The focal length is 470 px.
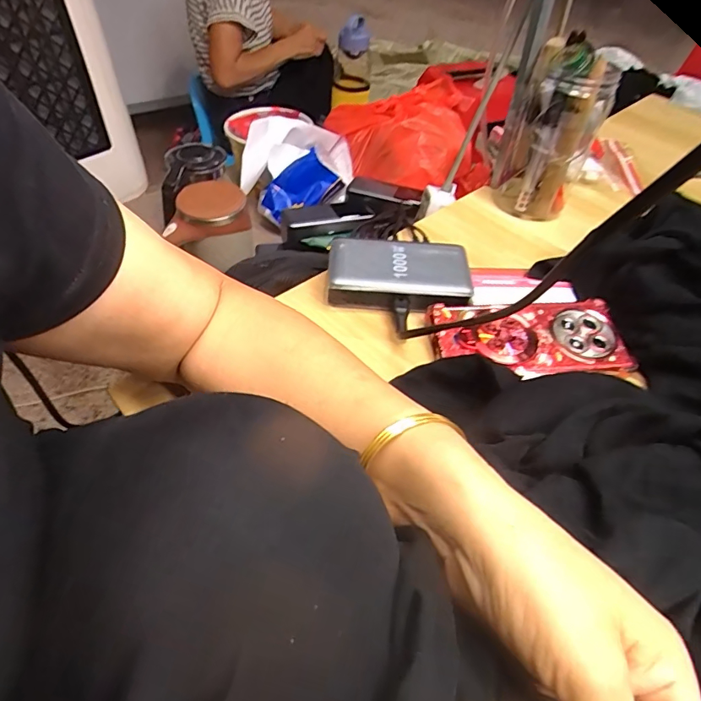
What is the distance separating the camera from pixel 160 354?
0.27m

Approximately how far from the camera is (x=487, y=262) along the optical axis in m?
0.49

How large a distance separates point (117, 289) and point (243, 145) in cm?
62.6

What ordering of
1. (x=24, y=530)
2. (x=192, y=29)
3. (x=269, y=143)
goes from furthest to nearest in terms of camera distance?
1. (x=192, y=29)
2. (x=269, y=143)
3. (x=24, y=530)

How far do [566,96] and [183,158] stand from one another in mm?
524

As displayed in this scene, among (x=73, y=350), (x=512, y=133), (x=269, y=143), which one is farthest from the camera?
(x=269, y=143)

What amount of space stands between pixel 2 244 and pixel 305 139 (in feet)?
2.23

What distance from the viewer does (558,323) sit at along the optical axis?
1.348 ft

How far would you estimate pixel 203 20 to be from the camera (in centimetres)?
124.0

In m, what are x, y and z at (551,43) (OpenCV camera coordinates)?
(0.199, -0.304, 0.465)

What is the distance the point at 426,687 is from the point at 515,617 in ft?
0.12

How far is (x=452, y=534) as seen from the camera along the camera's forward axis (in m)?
0.18

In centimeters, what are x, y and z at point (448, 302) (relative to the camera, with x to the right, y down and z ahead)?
(8.6, -4.2, 41.2)

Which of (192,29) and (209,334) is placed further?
(192,29)

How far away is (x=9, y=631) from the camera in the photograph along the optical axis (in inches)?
7.02

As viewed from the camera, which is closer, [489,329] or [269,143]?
[489,329]

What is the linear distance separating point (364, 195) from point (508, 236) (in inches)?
10.32

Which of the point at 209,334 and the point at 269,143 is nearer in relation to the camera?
the point at 209,334

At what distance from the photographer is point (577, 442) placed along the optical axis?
28.5 cm

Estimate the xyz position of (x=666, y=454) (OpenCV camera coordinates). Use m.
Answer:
(0.179, 0.059, 0.266)

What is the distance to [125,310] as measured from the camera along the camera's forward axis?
0.24 meters

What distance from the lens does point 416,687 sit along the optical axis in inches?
5.69

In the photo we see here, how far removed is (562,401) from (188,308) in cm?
23.9
